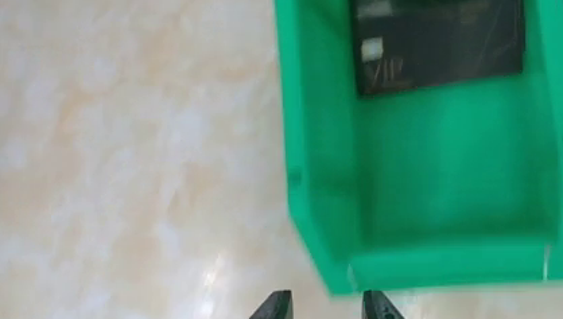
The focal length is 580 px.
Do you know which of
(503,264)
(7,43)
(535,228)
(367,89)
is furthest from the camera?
(7,43)

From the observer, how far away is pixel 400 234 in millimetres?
308

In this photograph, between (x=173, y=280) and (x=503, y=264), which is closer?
(x=503, y=264)

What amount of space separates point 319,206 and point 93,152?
19.0 centimetres

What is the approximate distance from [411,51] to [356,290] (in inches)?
5.04

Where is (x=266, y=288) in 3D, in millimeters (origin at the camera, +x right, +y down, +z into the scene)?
(-8, 75, 336)

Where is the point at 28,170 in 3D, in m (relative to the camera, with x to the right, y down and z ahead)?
(-0.167, 0.008, 0.408)

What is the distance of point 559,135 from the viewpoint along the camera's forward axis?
0.711ft

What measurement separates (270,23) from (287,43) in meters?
0.099

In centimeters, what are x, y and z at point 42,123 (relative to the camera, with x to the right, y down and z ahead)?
(-15.8, -2.3, 40.9)

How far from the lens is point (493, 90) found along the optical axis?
0.977 ft

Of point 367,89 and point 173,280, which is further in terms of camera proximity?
point 173,280

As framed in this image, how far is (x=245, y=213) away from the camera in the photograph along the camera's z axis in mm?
346

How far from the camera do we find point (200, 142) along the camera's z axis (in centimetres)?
36.4

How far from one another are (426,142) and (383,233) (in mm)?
54

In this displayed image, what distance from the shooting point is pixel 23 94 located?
0.418m

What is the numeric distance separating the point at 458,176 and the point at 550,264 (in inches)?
2.82

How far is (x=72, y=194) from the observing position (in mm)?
393

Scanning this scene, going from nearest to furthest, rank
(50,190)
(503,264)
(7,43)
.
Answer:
1. (503,264)
2. (50,190)
3. (7,43)

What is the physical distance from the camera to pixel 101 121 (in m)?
0.392

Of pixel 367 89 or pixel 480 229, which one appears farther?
pixel 367 89

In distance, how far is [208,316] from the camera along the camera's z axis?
0.347m

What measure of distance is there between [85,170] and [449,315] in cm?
24.7
